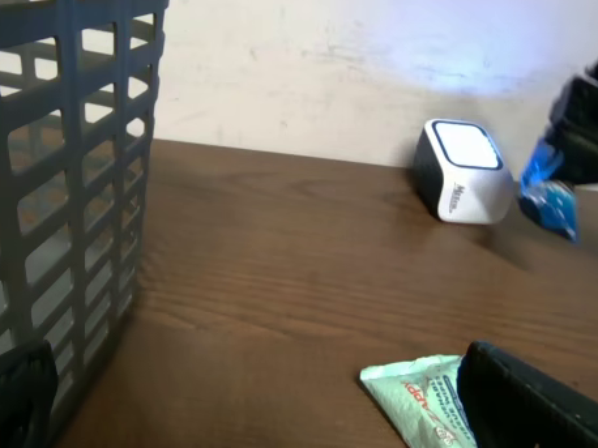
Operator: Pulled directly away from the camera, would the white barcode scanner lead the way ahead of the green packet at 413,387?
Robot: yes
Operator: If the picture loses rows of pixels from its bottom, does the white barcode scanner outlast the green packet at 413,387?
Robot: yes
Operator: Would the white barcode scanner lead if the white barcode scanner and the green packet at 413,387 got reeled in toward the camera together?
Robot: no
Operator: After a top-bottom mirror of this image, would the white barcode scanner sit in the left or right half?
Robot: right
